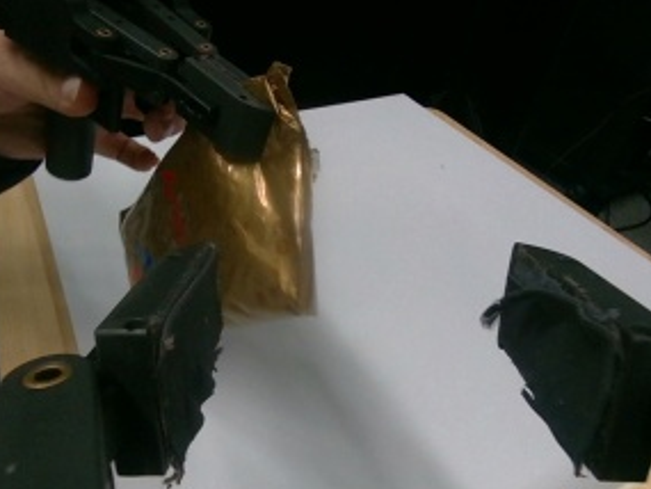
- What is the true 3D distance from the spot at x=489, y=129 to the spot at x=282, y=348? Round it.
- 152 centimetres.
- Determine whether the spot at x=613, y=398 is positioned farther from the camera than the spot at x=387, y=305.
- No.
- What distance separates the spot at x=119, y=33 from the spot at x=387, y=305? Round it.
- 28 centimetres.
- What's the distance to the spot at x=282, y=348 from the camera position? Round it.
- 36 centimetres.
